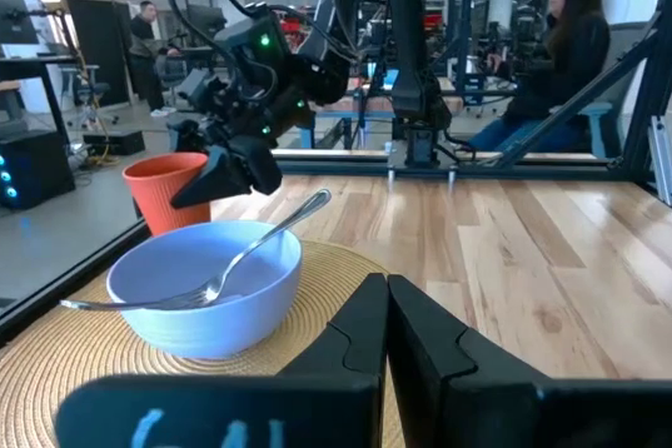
Query: which way to nudge the arm for the single silver metal fork at pixel (212, 292), left or right
Result: left
Query: How far does the TCP still need to travel forward to reach the level of the single silver metal fork at pixel (212, 292), in cm?
Result: 23.8
